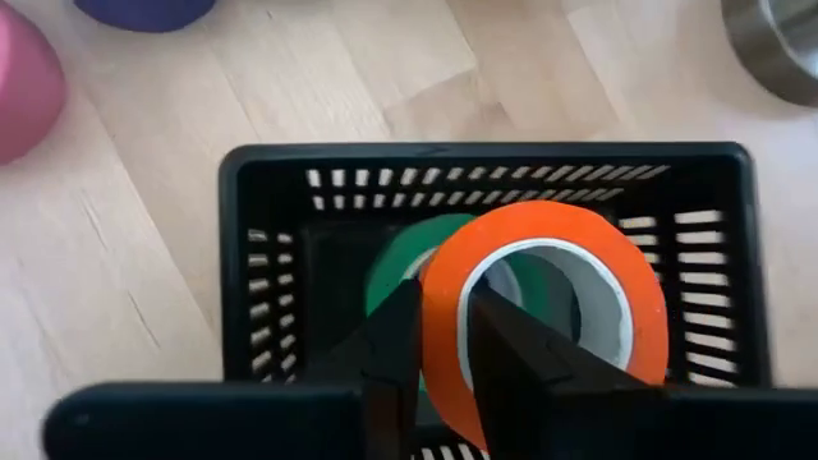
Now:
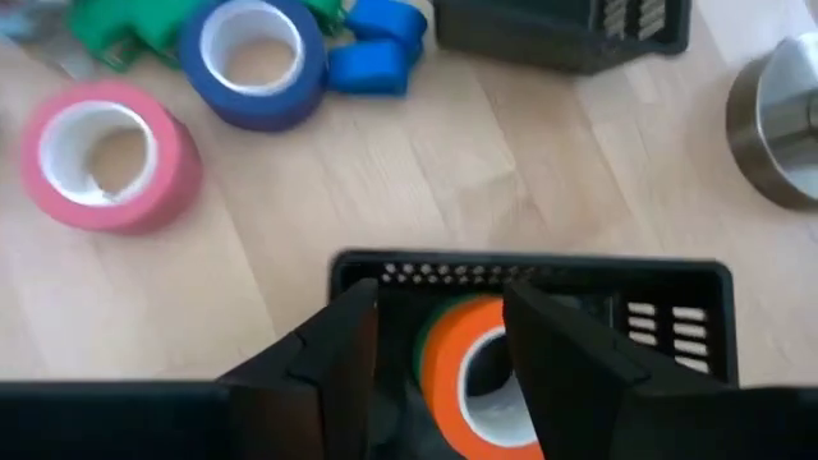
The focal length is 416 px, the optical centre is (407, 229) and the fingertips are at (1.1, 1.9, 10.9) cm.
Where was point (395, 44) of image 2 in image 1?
out of view
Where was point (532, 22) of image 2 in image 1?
out of view
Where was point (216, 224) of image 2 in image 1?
[92, 148]
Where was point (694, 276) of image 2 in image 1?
[706, 167]
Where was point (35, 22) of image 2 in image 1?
out of view
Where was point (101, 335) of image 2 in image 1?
out of view
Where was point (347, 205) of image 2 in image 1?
[265, 116]
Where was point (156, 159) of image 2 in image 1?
out of view
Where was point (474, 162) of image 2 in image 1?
[425, 60]
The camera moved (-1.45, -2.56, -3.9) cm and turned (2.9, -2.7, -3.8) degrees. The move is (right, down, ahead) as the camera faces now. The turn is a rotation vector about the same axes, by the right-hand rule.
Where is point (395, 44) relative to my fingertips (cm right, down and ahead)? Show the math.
Same point in image 1: out of view, so can't triangulate
Depth: about 18.8 cm
Right of the camera = (x - centre x) * depth / focal length = (395 - 407) * 18.8 / 416 = -0.5 cm
Down from the camera = (y - centre y) * depth / focal length = (44 - 229) * 18.8 / 416 = -8.4 cm
From the fingertips = (right, down, depth) - fingertips = (-0.5, -8.4, 18.8) - (1.1, 1.9, 10.9) = (-1.6, -10.3, 7.9) cm
Between the fingers? no
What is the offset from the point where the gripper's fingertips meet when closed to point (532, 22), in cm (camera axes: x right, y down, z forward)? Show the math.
Same point in image 1: out of view, so can't triangulate
Depth: about 16.6 cm
Right of the camera = (x - centre x) * depth / focal length = (532 - 407) * 16.6 / 416 = 5.0 cm
Down from the camera = (y - centre y) * depth / focal length = (22 - 229) * 16.6 / 416 = -8.3 cm
From the fingertips = (right, down, depth) - fingertips = (5.0, -8.3, 16.6) - (1.1, 1.9, 10.9) = (3.9, -10.2, 5.7) cm
Between the fingers? no
